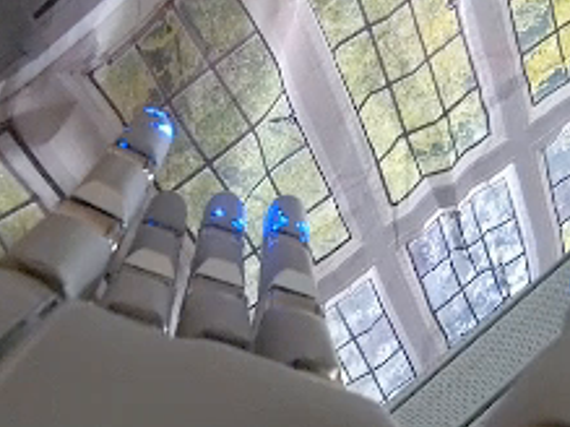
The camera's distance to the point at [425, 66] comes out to 0.66m.
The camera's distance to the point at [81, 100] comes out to 0.58m.
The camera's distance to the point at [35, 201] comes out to 0.58m.
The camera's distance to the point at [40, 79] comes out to 0.57m.
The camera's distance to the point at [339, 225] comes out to 0.70m.
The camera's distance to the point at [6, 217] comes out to 0.58m.
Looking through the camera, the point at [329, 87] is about 0.62m away.
